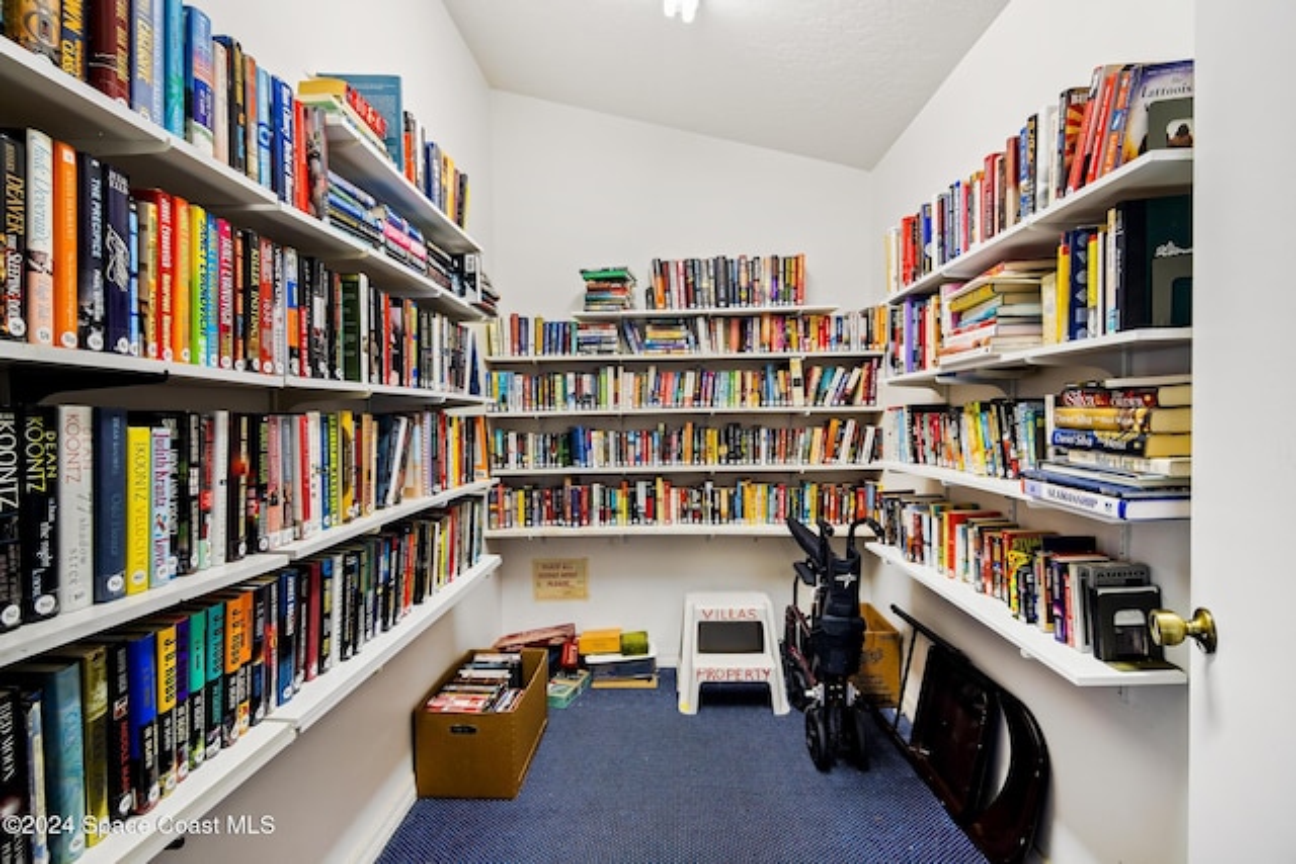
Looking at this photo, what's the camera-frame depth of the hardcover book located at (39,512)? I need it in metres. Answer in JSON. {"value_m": 0.731}
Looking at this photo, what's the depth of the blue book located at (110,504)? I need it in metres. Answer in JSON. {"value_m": 0.802}
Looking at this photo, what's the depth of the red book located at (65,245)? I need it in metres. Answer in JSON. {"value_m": 0.757}
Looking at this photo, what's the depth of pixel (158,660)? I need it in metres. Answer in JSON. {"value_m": 0.895}
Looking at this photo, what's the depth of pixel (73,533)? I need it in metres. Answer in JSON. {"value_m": 0.762}
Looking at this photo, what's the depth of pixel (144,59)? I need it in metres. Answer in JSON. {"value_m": 0.863}
